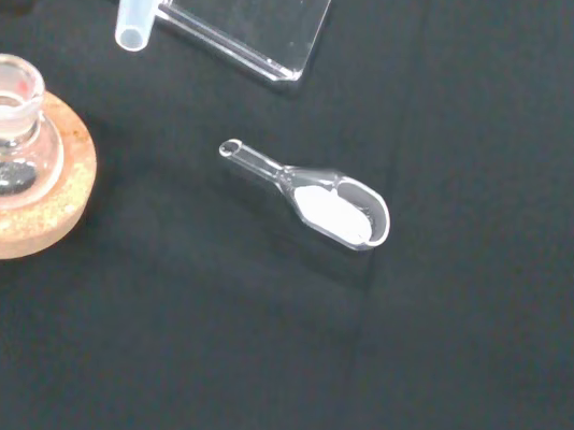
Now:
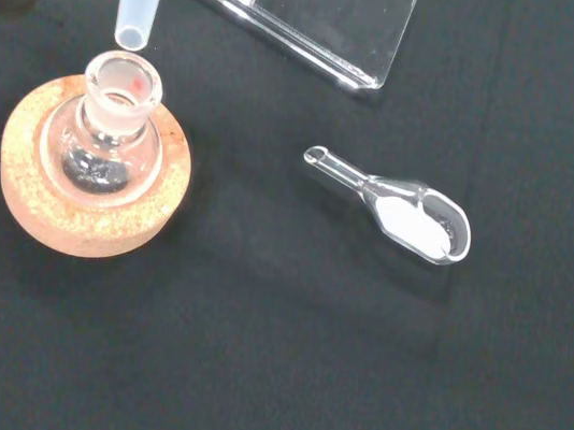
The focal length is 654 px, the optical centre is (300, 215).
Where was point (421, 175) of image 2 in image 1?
[341, 163]
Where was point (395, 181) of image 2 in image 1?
[311, 170]
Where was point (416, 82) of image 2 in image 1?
[336, 72]
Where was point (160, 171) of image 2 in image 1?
[63, 171]
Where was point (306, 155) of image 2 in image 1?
[222, 148]
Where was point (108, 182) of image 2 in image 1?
[9, 184]
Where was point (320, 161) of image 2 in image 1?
[235, 154]
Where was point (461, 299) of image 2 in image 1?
[382, 283]
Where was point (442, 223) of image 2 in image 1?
[362, 209]
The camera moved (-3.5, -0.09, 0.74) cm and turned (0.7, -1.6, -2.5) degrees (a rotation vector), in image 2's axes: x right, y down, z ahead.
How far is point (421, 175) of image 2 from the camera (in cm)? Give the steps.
Same point in image 1: (341, 163)
Lens distortion: small
Corrected for the turn = (341, 163) rotated by (-0.7, 1.6, 2.5) degrees = (361, 173)
Parallax in x = 361 - 421 = -60 px
Pixels from centre = 361 - 300 = 61 px
Depth = (focal length · move right - pixels from centre · move ahead) / parallax = (654 · (-3.5) - 61 · 0.74) / (-60) = (-2289 - 45.14) / (-60) = -2334.14 / (-60) = 38.9 cm
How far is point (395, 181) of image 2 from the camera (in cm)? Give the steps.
Same point in image 1: (311, 170)
Lens distortion: small
Corrected for the turn = (311, 170) rotated by (-0.7, 1.6, 2.5) degrees = (331, 179)
Parallax in x = 331 - 395 = -64 px
Pixels from centre = 331 - 300 = 31 px
Depth = (focal length · move right - pixels from centre · move ahead) / parallax = (654 · (-3.5) - 31 · 0.74) / (-64) = (-2289 - 22.94) / (-64) = -2311.94 / (-64) = 36.1 cm
